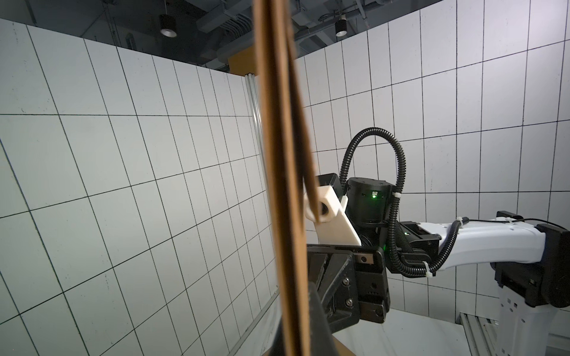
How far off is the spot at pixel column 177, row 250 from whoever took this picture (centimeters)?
I'd estimate 57.8 cm.

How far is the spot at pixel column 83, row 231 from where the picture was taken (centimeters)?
The spot at pixel column 83, row 231 sits about 41.2 cm away.

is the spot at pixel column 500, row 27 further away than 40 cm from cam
yes

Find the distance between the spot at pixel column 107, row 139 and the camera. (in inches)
17.8 in or so.

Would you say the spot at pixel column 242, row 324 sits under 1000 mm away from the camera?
yes

